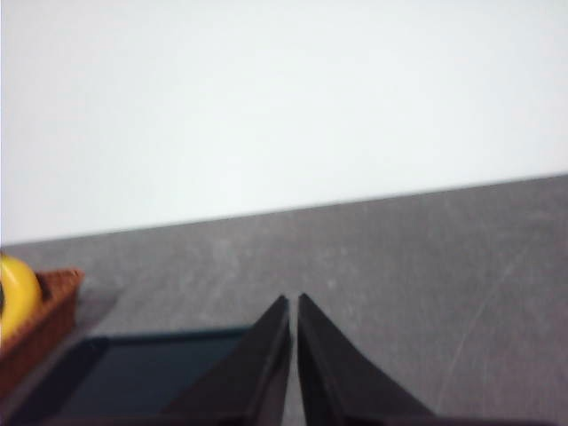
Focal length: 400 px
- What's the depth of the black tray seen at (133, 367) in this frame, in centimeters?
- 42.9cm
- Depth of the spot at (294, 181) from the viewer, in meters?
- 0.759m
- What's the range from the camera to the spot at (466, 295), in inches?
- 17.6in
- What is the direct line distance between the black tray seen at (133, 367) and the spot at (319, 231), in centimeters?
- 35.2cm
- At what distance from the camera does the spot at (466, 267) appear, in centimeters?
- 49.9cm
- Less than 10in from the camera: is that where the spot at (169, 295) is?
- No
